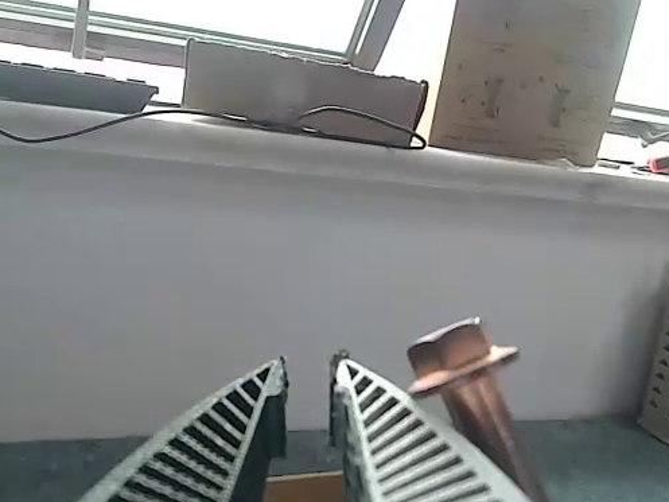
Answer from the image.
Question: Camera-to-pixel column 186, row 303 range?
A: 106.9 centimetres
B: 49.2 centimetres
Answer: B

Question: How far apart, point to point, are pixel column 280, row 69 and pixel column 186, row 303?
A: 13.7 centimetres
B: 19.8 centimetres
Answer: B

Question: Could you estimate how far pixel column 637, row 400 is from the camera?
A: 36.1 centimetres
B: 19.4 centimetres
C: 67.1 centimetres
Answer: C

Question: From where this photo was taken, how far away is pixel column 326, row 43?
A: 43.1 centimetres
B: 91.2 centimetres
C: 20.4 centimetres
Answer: B

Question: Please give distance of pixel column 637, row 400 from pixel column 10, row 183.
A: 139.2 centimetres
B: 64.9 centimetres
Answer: B

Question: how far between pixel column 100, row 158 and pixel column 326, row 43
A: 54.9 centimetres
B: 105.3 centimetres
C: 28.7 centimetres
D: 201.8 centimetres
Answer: A

